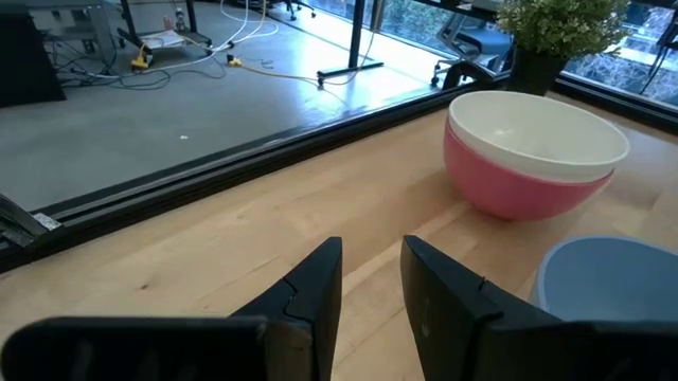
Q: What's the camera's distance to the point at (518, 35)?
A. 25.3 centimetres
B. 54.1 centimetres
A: B
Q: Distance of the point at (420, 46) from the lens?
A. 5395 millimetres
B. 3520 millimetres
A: B
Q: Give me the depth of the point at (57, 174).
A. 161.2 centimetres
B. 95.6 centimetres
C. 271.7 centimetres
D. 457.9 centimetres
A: A
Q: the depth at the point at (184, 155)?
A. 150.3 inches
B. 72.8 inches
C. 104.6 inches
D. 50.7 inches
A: B
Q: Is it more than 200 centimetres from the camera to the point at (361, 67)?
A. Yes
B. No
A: A
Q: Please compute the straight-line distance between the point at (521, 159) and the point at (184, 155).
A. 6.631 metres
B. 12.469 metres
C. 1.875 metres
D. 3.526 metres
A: C
